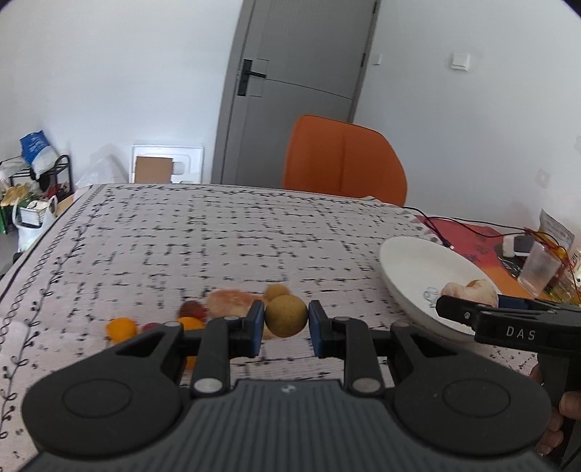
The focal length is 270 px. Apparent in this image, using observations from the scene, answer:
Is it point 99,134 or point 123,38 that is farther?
point 99,134

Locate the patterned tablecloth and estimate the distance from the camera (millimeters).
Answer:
[200,236], 337 millimeters

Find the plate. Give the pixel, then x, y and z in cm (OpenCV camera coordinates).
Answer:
(414, 272), at (17.8, 4.2, 35.3)

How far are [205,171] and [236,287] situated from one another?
153.2 centimetres

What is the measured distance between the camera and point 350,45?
1408 mm

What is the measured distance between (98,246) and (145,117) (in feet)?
4.790

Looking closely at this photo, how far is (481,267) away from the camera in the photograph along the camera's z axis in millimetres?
463

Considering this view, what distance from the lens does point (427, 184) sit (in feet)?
3.662

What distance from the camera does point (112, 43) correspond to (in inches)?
39.69

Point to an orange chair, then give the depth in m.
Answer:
(343, 163), 0.853 m

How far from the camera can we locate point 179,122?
1.427 metres

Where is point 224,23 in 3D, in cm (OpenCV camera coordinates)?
(-37.6, -128.4, 116.3)

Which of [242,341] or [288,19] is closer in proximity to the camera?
[242,341]

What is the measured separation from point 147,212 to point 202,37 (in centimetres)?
144.3

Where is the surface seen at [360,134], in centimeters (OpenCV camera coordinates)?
(24.5, -37.0, 85.4)

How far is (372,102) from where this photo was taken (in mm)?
1486

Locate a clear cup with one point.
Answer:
(539, 269)

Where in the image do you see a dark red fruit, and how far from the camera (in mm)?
[191, 309], 208 mm

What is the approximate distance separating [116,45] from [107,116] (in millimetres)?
462

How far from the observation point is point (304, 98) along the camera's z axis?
154.8 centimetres

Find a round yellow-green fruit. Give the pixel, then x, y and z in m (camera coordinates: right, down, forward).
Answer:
[286,315], at (-0.001, 0.039, 0.143)

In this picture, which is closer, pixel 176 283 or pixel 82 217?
pixel 176 283

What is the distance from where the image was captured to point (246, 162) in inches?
65.71
